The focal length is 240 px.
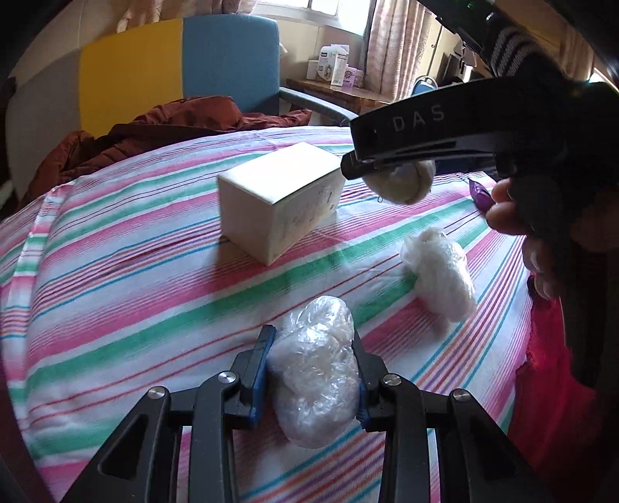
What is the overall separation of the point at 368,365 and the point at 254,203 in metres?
0.10

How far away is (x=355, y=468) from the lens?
84 millimetres

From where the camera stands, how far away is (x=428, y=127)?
0.214 feet

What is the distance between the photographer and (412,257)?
16.3cm

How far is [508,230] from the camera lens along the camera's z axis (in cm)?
8.4

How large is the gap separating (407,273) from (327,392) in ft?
0.43

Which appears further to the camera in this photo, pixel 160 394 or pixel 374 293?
pixel 374 293

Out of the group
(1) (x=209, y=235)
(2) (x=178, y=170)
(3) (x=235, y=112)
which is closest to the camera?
(1) (x=209, y=235)

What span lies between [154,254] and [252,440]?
14.0 cm

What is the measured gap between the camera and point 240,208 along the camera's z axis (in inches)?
5.56

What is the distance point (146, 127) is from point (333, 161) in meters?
0.38

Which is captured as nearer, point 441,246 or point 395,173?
point 395,173

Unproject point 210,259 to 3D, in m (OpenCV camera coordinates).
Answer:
(-0.068, -0.008, 0.156)

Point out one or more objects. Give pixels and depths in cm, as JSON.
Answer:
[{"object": "striped cloth", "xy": [115, 271], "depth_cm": 13.2}, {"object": "sock", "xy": [402, 181], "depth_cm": 12.9}, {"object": "cream box", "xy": [282, 201], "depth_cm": 12.9}]

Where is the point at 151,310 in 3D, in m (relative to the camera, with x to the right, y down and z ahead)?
(-0.096, 0.024, 0.122)

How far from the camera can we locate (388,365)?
12.4 cm

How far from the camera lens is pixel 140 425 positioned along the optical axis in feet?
0.16

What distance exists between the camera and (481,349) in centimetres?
13.7
